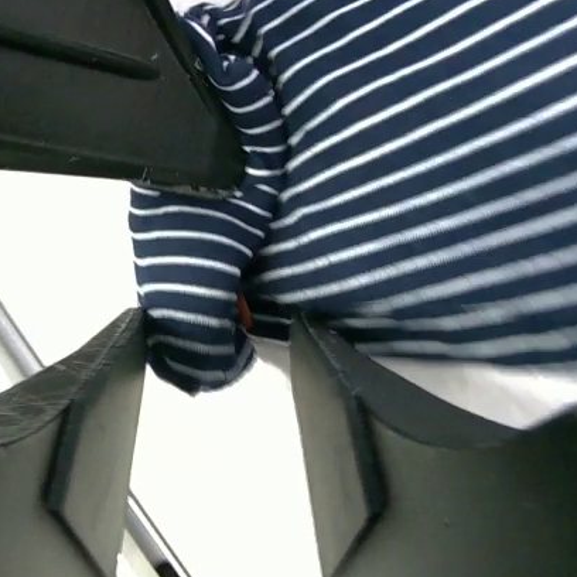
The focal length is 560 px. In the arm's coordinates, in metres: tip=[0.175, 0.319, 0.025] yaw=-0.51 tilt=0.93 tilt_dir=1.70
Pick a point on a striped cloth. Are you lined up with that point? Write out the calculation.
Striped cloth: pixel (447, 95)
Where the gripper would land if it went straight down: (209, 312)
Gap right in the image ≈ 0.054 m
Gap up in the image ≈ 0.054 m
Image right, in the arm's axes = (cos(yaw), sin(yaw)) = (cos(-0.51), sin(-0.51)) = (0.873, -0.488)
Image up, in the arm's axes = (-sin(yaw), cos(yaw)) = (0.488, 0.873)
Move = gap right · image right + gap up · image up = 0.054 · (0.873, -0.488) + 0.054 · (0.488, 0.873) = (0.073, 0.021) m
New position = tip + move = (0.175, 0.319) + (0.073, 0.021) = (0.248, 0.340) m
Length of the move = √(0.073² + 0.021²) = 0.076 m
Lined up (within 0.02 m)? 0.076 ≥ 0.02, so no
